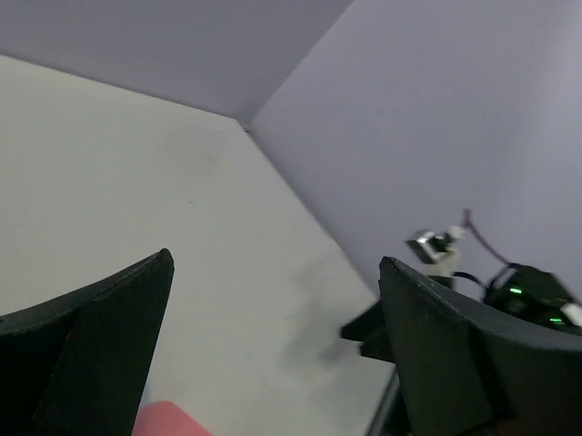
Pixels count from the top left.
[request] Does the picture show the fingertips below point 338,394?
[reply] no
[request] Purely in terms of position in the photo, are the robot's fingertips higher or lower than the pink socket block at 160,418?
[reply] higher
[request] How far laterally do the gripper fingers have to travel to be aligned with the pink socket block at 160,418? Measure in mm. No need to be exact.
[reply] left 93
